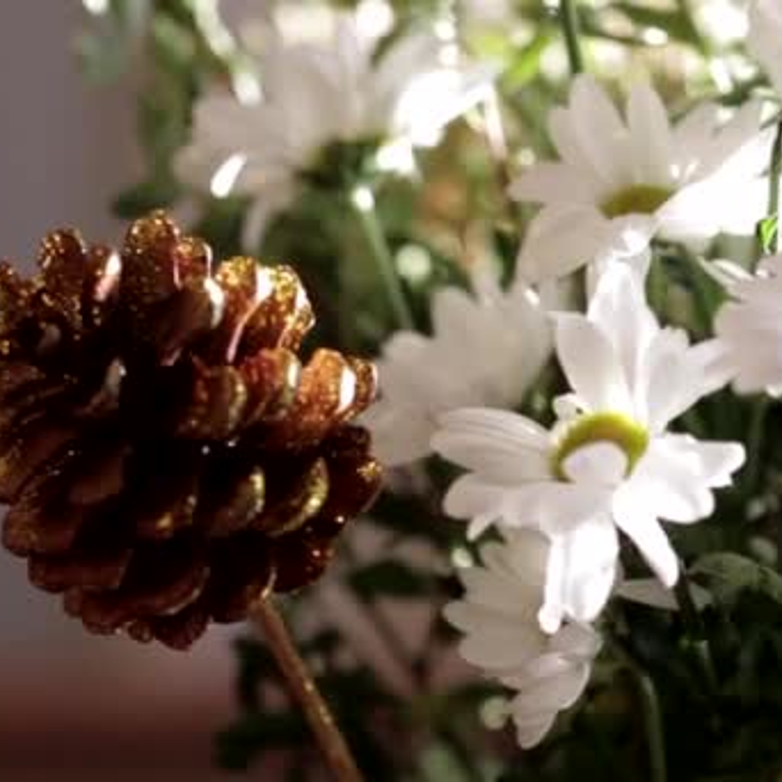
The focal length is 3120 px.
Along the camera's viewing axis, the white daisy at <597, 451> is 0.46 meters out.
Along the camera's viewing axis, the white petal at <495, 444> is 0.48 meters out.
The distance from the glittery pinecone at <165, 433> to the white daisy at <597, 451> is 0.06 meters.
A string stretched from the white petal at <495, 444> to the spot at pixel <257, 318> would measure 0.04 meters.
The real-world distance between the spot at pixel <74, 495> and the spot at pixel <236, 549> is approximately 0.03 meters.
